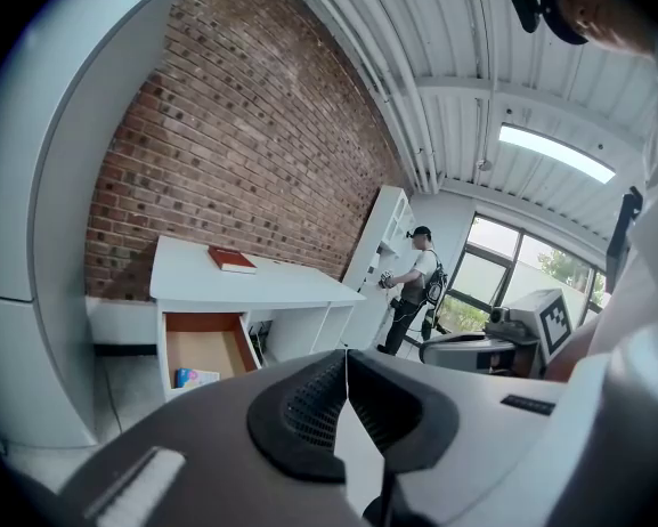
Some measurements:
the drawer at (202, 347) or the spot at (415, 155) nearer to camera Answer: the drawer at (202, 347)
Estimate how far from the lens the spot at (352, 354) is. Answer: about 100 mm
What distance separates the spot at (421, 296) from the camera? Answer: about 1618 mm
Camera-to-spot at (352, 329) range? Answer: about 1870 mm
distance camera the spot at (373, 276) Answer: about 2040 mm
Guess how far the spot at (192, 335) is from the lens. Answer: about 545 mm
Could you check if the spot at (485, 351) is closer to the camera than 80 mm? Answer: no
